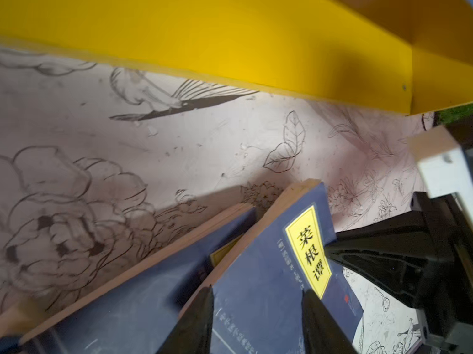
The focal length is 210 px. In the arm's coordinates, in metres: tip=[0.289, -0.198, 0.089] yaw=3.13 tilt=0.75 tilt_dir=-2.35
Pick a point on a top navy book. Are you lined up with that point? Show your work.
Top navy book: pixel (260, 290)
Going straight down, the gripper lands at: (213, 269)
Error right in the image: about 0.036 m
Error up in the image: about -0.021 m
Image right, in the arm's axes = (cos(yaw), sin(yaw)) = (cos(3.13), sin(3.13)) = (-1.000, 0.012)
Image up, in the arm's axes = (-sin(yaw), cos(yaw)) = (-0.012, -1.000)
Move = error right * image right + error up * image up = 0.036 * (-1.000, 0.012) + (-0.021) * (-0.012, -1.000) = (-0.036, 0.021) m
Target = tip + move = (0.289, -0.198) + (-0.036, 0.021) = (0.253, -0.177) m
Length of the move = sqrt((-0.036)^2 + 0.021^2) = 0.042 m
Lined up (within 0.02 m)? 0.042 >= 0.02, so no
